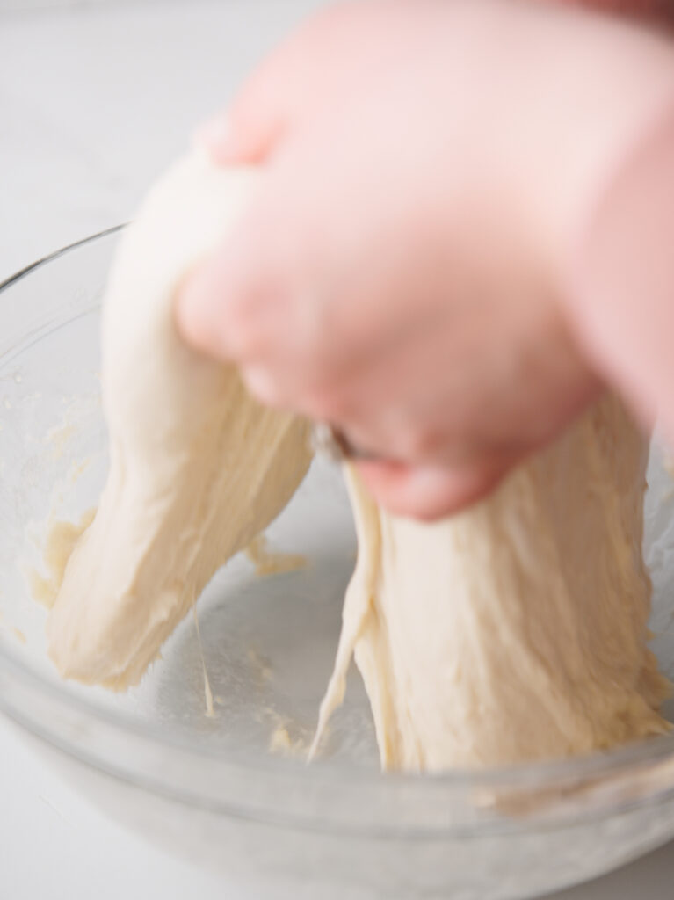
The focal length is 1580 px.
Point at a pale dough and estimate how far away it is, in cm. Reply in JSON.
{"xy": [413, 597], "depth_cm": 45.6}
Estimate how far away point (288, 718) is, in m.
0.55
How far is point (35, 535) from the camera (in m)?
0.58
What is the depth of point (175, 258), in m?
0.38
